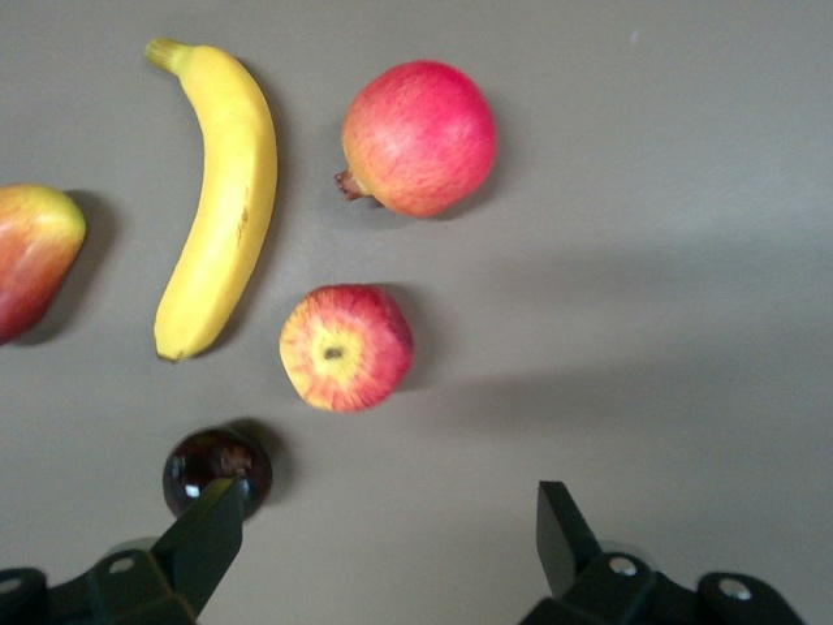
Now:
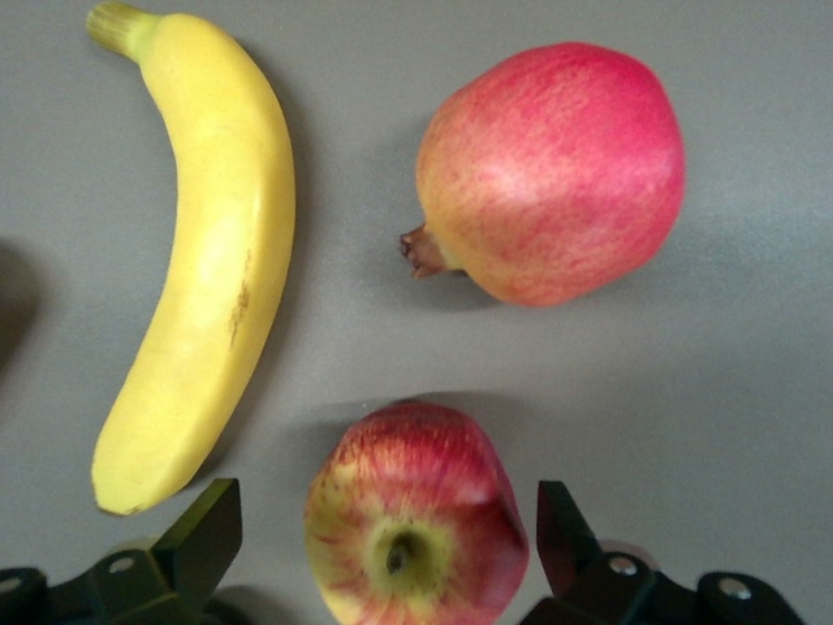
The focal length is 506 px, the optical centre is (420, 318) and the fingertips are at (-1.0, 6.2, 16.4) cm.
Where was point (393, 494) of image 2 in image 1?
[327, 316]
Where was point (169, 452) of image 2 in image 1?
[202, 313]
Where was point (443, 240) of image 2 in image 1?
[356, 175]
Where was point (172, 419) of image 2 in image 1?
[203, 292]
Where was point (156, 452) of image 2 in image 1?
[194, 313]
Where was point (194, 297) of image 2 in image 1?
[215, 216]
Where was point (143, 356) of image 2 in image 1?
[185, 253]
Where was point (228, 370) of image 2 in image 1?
[236, 261]
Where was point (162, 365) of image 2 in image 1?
[196, 257]
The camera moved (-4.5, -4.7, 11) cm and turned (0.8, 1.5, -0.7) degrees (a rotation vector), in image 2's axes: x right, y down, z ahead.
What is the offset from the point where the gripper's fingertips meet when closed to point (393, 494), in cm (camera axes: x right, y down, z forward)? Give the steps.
Match in image 1: (327, 316)
Lens distortion: small
Without the rotation = (327, 316) rotated by (-0.8, -1.5, 0.7) degrees = (313, 322)
Parallax in y = 322 - 494 = -172 px
Pixels from centre = 322 - 318 = 4 px
Depth = (focal length * move down - pixels from centre * move ahead) / parallax = (506 * (-4.7) - 4 * 11) / (-172) = (-2378.2 - 44) / (-172) = -2422.2 / (-172) = 14.1 cm
Right of the camera = (x - centre x) * depth / focal length = (393 - 420) * 14.1 / 506 = -0.8 cm
Down from the camera = (y - centre y) * depth / focal length = (494 - 318) * 14.1 / 506 = 4.9 cm
Offset = (right, down, depth) - fingertips = (-0.8, 4.9, 14.1) - (-1.0, 6.2, 16.4) = (0.2, -1.3, -2.3) cm
Would closing now pinch that exact spot? maybe
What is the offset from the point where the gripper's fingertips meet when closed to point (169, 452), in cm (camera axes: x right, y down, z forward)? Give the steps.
Match in image 1: (202, 313)
Lens distortion: small
Without the rotation = (202, 313) rotated by (-0.8, -1.5, 0.7) degrees = (186, 317)
Parallax in y = 317 - 452 = -135 px
Pixels from centre = 317 - 318 = -1 px
Depth = (focal length * move down - pixels from centre * move ahead) / parallax = (506 * (-4.7) - (-1) * 11) / (-135) = (-2378.2 - (-11)) / (-135) = -2367.2 / (-135) = 17.5 cm
Right of the camera = (x - centre x) * depth / focal length = (169 - 420) * 17.5 / 506 = -8.7 cm
Down from the camera = (y - centre y) * depth / focal length = (452 - 318) * 17.5 / 506 = 4.6 cm
Offset = (right, down, depth) - fingertips = (-8.7, 4.6, 17.5) - (-1.0, 6.2, 16.4) = (-7.7, -1.6, 1.1) cm
Would closing now pinch that exact spot? no
